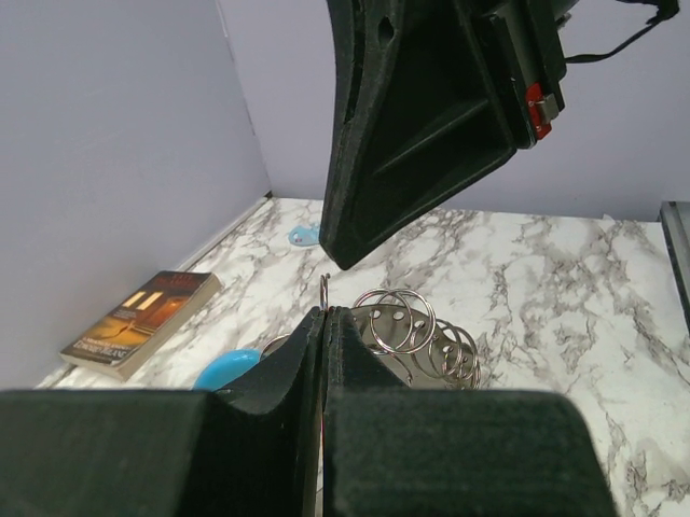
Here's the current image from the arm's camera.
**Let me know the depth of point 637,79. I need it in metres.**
Approx. 0.583 metres.

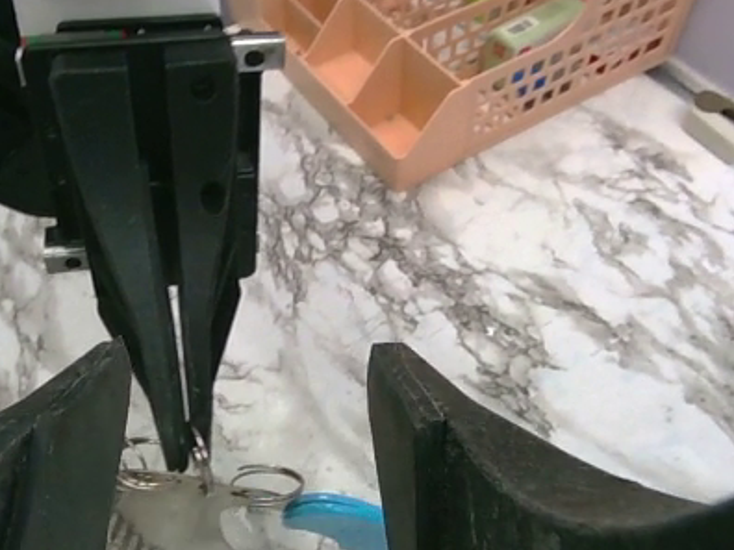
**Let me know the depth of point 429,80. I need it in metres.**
Approx. 0.623 metres.

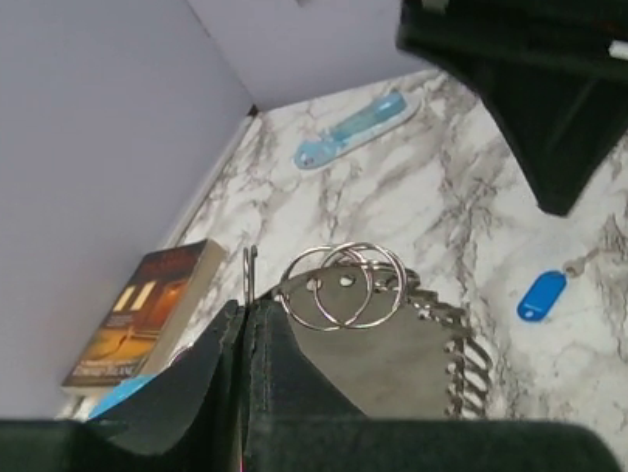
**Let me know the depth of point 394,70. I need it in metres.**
Approx. 0.863 metres.

